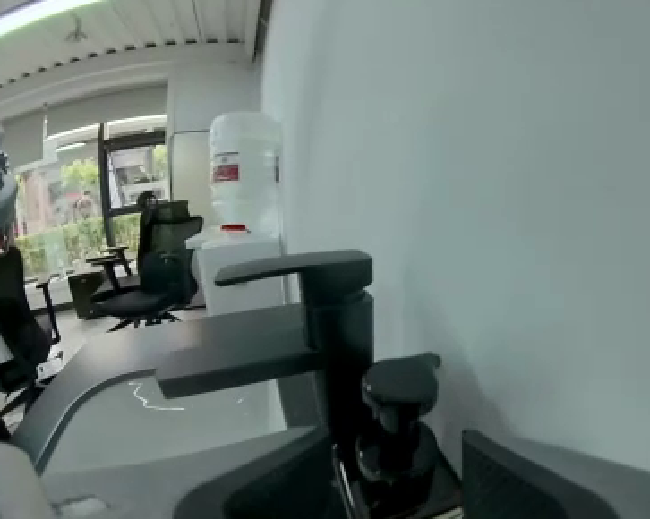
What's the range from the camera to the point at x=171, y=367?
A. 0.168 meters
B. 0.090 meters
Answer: A. 0.168 meters
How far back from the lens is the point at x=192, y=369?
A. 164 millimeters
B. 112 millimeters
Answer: A. 164 millimeters
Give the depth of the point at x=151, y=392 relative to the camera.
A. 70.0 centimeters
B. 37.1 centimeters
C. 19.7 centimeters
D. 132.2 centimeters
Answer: B. 37.1 centimeters
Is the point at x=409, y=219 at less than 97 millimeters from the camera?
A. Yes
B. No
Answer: B. No
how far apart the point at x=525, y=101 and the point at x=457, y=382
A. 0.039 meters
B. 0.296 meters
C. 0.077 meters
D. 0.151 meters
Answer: D. 0.151 meters
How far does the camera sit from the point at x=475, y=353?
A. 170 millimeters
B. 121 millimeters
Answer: B. 121 millimeters
